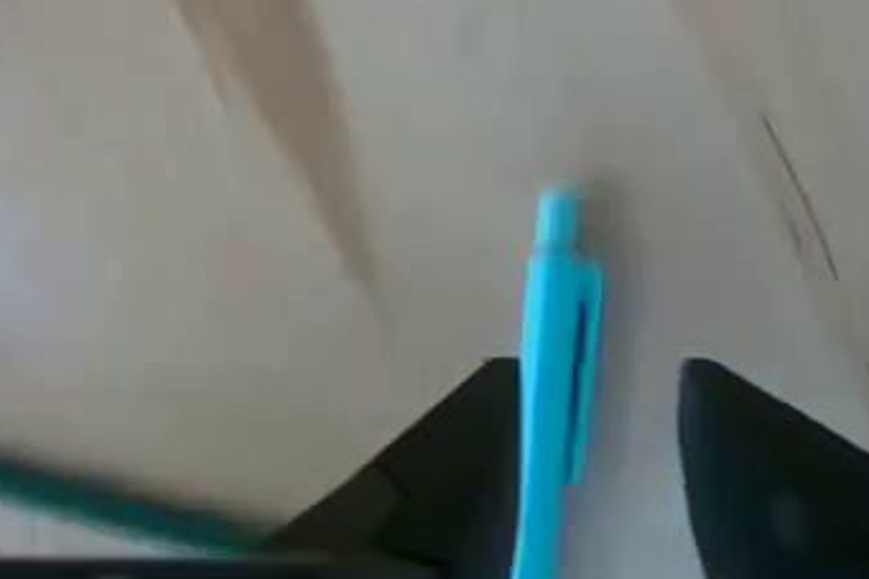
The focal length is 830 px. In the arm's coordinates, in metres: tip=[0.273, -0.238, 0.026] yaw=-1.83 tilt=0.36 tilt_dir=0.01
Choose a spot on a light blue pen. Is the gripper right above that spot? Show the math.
Light blue pen: at (564, 276)
Spot straight below the gripper: (617, 364)
Gap right in the image ≈ -0.009 m
Gap up in the image ≈ 0.015 m
Image right, in the arm's axes = (cos(yaw), sin(yaw)) = (cos(-1.83), sin(-1.83)) = (-0.256, -0.967)
Image up, in the arm's axes = (-sin(yaw), cos(yaw)) = (0.967, -0.256)
Move = gap right × image right + gap up × image up = -0.009 × (-0.256, -0.967) + 0.015 × (0.967, -0.256) = (0.017, 0.005) m
New position = tip + move = (0.273, -0.238) + (0.017, 0.005) = (0.290, -0.233) m
Distance to move = √(0.017² + 0.005²) = 0.018 m
Lined up (within 0.02 m)? 0.018 < 0.02, so yes
